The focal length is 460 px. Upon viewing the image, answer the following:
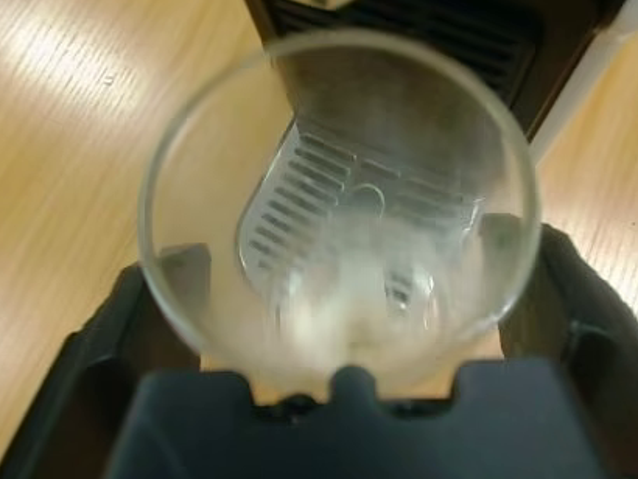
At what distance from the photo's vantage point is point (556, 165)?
198 millimetres

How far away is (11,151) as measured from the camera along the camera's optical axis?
237 mm

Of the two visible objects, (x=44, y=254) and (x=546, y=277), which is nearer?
(x=546, y=277)

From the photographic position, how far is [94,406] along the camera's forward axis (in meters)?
0.08

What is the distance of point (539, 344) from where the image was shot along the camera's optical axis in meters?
0.09

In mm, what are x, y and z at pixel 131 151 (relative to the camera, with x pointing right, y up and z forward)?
(-88, 41, 228)

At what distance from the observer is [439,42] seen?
103mm

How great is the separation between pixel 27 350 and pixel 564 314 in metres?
0.22

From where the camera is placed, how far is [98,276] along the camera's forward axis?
21.2 cm

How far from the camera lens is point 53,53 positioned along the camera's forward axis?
0.25 metres

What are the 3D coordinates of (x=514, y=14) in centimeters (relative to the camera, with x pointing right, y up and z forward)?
(3.7, 4.3, 8.9)

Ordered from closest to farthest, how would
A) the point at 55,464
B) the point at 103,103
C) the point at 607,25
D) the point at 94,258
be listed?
the point at 55,464 < the point at 607,25 < the point at 94,258 < the point at 103,103

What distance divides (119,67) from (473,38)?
0.658 ft

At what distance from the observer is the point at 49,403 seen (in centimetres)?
7.1

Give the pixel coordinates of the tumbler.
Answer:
(340, 120)

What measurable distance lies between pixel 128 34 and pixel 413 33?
195 millimetres

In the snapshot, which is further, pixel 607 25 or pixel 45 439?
pixel 607 25

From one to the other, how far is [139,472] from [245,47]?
22.4cm
